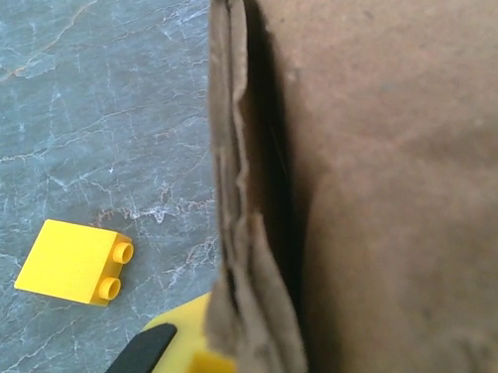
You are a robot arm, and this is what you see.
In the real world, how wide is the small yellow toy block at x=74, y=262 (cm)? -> 4 cm
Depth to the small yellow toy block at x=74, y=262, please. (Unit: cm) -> 17 cm
